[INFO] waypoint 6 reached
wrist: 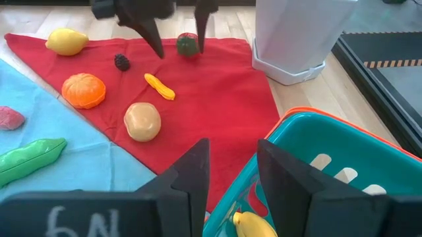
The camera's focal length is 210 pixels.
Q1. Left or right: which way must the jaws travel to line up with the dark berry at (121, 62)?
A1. Left

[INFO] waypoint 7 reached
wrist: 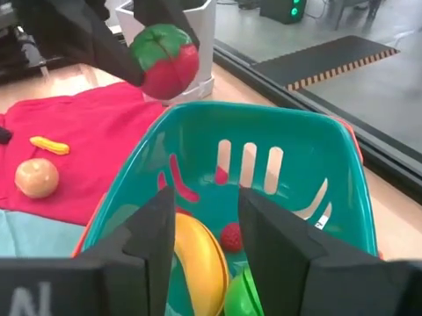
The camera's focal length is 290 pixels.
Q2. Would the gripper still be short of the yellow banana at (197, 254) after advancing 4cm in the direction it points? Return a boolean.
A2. True

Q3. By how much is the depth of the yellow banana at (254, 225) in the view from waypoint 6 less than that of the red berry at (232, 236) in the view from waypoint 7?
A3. 6.5cm

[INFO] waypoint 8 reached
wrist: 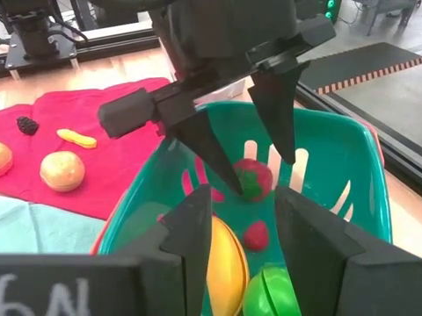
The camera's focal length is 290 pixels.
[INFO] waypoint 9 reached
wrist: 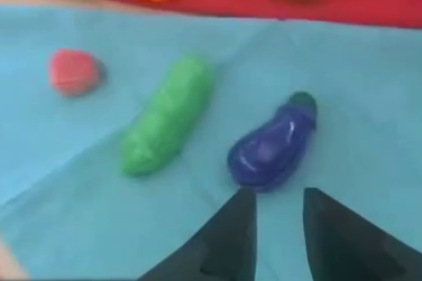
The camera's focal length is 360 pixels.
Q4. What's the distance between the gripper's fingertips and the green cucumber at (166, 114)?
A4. About 13.3cm

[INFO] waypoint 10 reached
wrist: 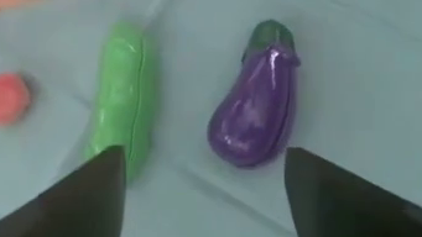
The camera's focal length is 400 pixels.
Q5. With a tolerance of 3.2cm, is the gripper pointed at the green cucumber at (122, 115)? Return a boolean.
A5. False

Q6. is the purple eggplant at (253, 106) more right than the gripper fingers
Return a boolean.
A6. True

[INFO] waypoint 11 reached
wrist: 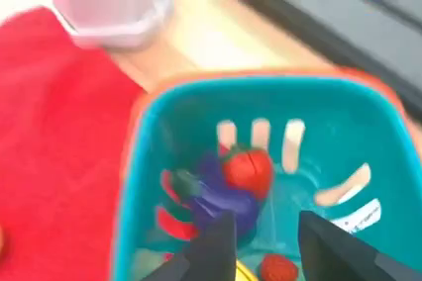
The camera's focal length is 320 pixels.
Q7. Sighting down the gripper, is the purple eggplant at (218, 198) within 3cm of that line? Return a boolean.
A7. False

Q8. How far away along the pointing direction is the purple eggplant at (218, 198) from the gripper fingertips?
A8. About 11.6cm

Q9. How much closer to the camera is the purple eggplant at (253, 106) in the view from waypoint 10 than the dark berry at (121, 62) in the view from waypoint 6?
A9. 15.7cm

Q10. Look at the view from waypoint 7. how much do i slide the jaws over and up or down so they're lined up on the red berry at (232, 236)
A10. Right by 3.6cm, down by 10.5cm

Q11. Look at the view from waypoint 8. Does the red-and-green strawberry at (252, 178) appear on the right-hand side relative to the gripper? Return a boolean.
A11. True

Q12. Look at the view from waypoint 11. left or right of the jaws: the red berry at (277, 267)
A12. Right

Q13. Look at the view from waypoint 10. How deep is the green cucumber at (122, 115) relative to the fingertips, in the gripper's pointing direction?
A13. About 9.0cm

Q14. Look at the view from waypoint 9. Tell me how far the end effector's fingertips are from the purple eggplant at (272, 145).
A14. About 10.2cm

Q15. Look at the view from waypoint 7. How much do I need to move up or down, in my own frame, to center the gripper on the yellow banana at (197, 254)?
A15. Down by 9.7cm

